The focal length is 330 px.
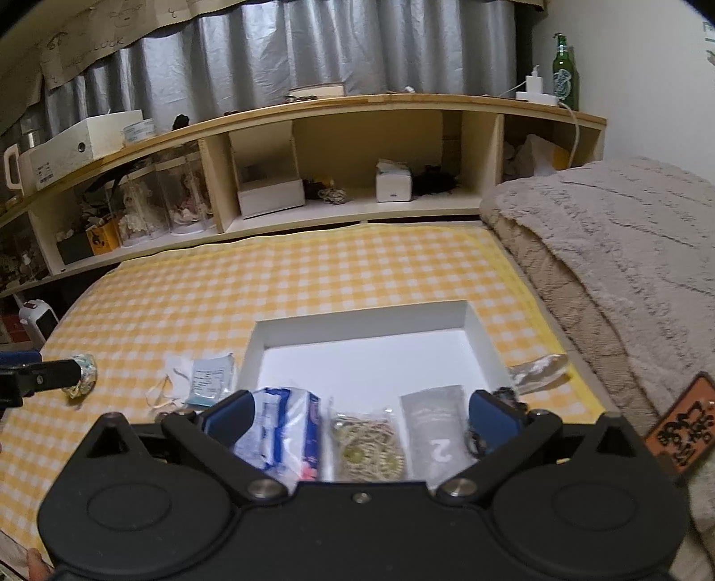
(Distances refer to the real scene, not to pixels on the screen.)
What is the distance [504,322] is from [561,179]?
0.291 m

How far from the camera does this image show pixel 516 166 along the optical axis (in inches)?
34.31

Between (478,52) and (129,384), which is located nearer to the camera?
(129,384)

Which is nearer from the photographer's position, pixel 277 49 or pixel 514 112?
pixel 514 112

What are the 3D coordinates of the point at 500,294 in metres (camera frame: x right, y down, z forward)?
(0.239, -0.028, 0.553)

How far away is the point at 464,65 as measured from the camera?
792mm

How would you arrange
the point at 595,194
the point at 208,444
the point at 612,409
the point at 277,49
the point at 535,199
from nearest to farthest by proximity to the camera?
the point at 208,444
the point at 612,409
the point at 595,194
the point at 535,199
the point at 277,49

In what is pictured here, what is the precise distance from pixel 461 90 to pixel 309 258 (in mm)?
727

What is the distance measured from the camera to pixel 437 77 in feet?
2.728

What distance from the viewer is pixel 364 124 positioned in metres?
0.853

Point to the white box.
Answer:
(364,323)

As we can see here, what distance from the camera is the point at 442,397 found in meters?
0.378

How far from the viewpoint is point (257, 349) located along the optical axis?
0.460 meters

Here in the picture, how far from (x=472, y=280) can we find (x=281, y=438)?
1.420 ft

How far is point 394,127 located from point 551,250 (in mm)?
624

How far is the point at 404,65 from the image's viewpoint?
0.813 meters

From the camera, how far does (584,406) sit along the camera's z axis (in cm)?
35.3

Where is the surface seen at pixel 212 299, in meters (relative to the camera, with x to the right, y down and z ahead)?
(-0.292, -0.020, 0.591)
